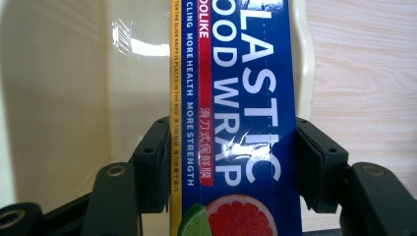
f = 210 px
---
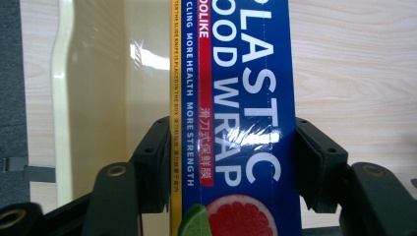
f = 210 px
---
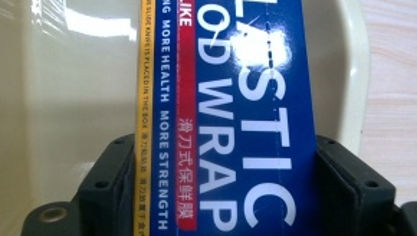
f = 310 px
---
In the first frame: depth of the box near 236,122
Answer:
0.087 metres
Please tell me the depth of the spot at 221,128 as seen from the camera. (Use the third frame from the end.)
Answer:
0.086 metres
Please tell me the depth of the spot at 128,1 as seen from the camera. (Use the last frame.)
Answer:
0.227 metres
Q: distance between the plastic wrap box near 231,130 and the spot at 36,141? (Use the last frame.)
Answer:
0.187 metres
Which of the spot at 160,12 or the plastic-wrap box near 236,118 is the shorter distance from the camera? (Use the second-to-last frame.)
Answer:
The plastic-wrap box near 236,118
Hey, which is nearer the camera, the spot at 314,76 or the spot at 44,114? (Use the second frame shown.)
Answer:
The spot at 44,114
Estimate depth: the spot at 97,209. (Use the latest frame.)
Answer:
0.068 metres
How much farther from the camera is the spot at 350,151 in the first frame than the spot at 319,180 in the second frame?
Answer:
0.256 metres
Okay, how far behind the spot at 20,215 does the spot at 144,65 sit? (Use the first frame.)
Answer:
0.193 metres
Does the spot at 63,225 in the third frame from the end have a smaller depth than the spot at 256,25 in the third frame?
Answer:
Yes
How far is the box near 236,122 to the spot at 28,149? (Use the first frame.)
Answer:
0.113 metres
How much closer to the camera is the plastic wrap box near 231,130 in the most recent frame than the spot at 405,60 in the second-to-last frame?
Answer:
0.283 metres
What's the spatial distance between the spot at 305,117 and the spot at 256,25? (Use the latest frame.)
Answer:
0.032 metres
